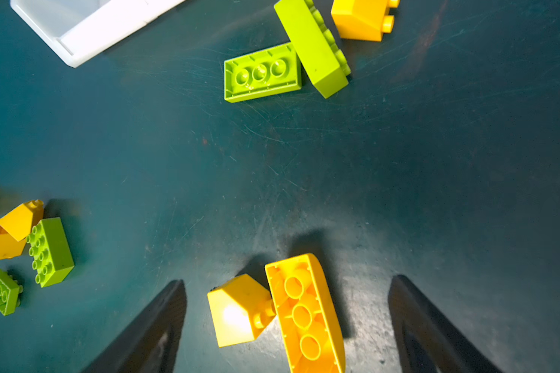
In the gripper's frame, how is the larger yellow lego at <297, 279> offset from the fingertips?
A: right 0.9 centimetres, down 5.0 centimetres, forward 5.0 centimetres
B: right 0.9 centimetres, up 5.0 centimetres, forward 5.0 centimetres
A
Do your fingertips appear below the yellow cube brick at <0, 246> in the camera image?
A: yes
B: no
A
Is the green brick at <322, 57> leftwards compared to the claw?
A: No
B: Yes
A
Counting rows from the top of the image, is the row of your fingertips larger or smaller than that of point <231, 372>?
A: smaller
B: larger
A
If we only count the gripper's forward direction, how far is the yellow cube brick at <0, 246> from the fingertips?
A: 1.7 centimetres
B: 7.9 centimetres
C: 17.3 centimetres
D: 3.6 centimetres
C
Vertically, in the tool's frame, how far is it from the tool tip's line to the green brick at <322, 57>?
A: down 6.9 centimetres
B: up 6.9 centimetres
B
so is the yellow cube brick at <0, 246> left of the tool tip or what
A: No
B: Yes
B
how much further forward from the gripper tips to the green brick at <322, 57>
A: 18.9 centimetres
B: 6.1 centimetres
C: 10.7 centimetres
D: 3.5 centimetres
C
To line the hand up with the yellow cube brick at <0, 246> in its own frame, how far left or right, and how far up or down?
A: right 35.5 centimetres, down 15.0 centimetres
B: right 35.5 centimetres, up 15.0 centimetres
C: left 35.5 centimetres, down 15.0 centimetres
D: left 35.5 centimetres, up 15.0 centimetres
C
